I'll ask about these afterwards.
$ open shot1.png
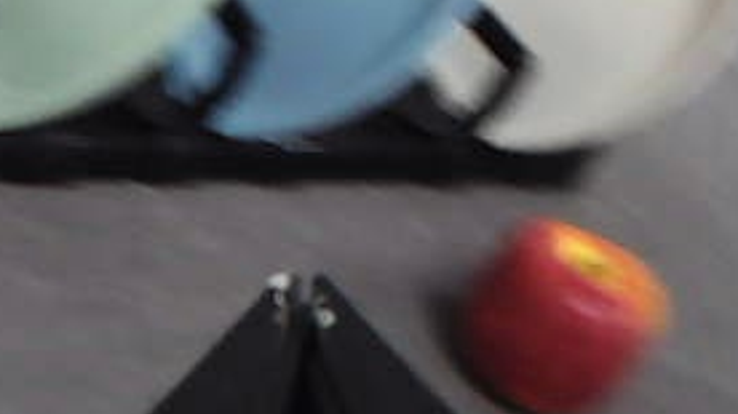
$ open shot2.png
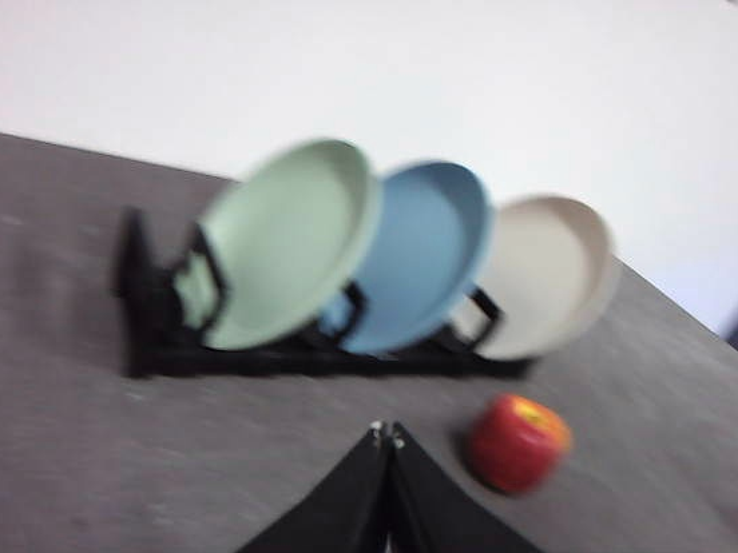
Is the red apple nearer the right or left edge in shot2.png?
right
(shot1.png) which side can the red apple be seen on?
right
